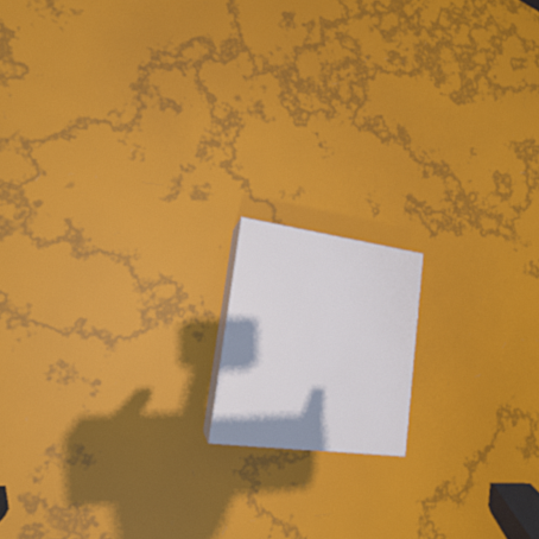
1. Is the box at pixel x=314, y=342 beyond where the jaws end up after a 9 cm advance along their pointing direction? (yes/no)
Yes
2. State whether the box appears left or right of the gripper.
Right!
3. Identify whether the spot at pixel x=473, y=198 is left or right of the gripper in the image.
It's right for the spot at pixel x=473, y=198.
